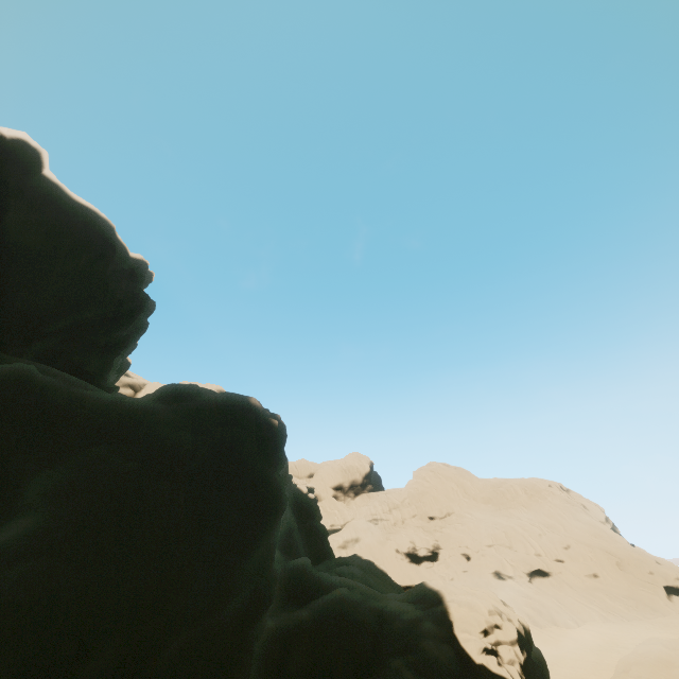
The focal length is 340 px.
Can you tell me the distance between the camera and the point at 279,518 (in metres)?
18.5

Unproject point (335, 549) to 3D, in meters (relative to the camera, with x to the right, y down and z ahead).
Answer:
(-0.66, 37.01, 59.97)

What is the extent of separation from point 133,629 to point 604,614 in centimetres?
5228

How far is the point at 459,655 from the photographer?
60.1ft

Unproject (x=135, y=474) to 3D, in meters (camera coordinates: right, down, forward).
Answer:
(-9.27, 6.14, 15.41)

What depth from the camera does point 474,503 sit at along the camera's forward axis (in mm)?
63500

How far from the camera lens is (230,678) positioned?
47.1ft

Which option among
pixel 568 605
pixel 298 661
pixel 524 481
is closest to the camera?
pixel 298 661

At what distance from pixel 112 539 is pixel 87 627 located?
2.63 metres

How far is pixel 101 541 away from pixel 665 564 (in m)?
63.6

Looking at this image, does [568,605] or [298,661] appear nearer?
[298,661]

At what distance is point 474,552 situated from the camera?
5325 cm

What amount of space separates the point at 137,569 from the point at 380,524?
60609 millimetres

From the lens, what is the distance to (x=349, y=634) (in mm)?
20328

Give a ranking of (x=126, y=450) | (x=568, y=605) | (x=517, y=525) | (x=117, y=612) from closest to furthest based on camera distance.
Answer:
(x=117, y=612)
(x=126, y=450)
(x=568, y=605)
(x=517, y=525)

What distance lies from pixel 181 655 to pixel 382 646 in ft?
39.0

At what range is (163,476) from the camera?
16328 mm

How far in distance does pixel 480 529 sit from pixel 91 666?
187ft

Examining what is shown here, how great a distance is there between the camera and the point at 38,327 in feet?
85.5

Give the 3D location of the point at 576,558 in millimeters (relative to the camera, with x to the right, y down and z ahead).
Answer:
(33023, 30511, 47281)

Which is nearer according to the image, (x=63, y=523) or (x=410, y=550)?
(x=63, y=523)

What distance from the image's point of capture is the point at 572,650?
1414 inches

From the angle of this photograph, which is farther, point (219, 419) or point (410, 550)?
point (410, 550)
